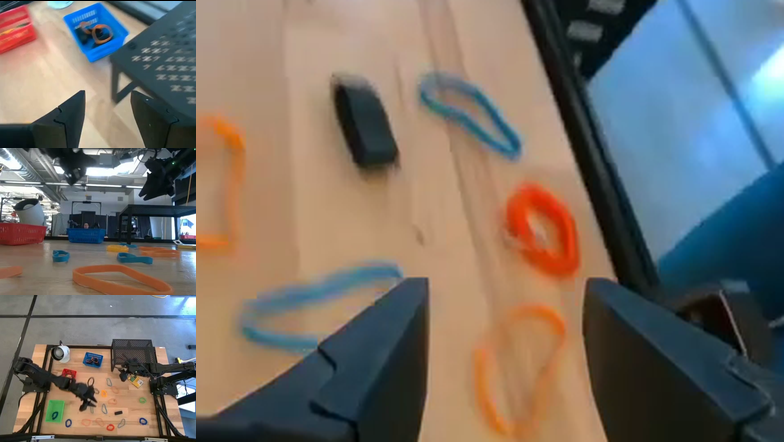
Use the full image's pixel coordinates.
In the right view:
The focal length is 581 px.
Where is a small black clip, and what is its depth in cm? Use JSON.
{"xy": [365, 122], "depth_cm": 31.1}
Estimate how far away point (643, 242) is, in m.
0.372
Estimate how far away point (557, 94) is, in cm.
42.4
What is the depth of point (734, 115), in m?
2.099
